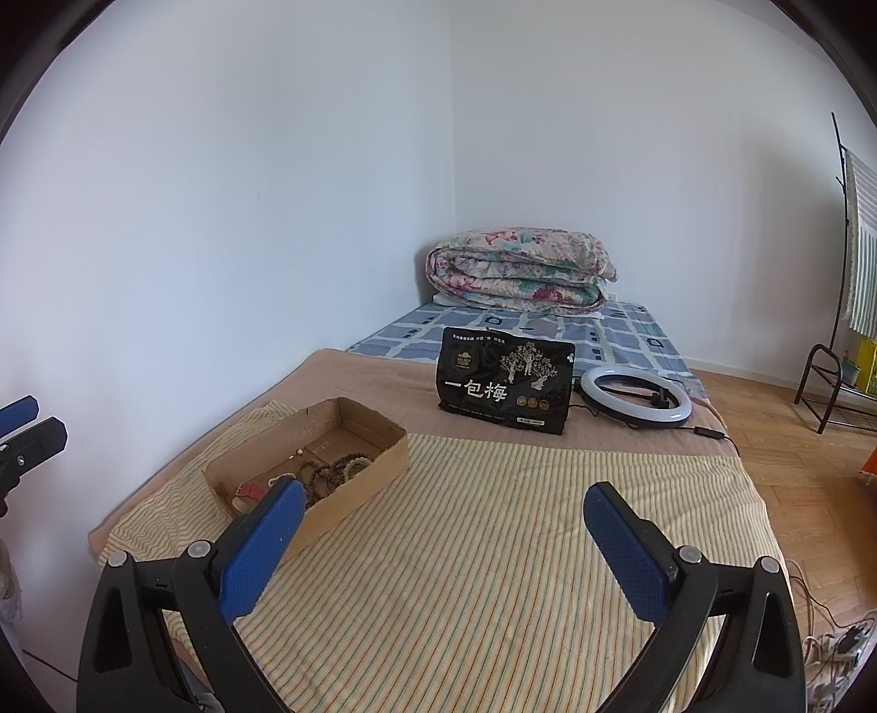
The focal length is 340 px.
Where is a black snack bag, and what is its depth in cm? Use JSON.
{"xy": [497, 377], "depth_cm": 56.7}
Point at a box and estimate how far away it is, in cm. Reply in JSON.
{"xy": [330, 429], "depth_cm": 54.0}
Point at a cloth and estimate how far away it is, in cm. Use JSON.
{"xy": [510, 268], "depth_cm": 122.7}
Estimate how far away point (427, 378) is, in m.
0.739
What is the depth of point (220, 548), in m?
0.066
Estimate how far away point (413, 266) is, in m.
1.307
